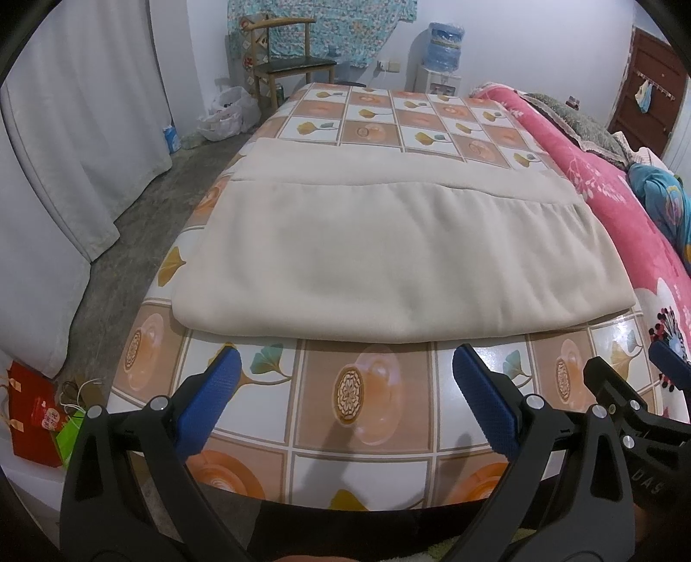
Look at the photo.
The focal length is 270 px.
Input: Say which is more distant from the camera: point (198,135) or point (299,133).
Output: Point (198,135)
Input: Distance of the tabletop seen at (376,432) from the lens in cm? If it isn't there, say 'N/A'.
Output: 15.7 cm
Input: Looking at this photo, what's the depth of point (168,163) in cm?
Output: 114.4 cm
